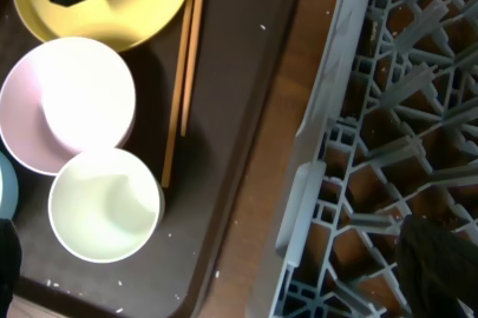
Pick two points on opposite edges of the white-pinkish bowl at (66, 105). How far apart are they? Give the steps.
Actual size ≈ 11.7 cm
Edge pixels: (0, 131), (129, 73)
Size in pixels = √((129 − 0)² + (131 − 73)²) = 141 px
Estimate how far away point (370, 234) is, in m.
0.311
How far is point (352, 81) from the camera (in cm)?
34.1
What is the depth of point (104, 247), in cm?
25.4
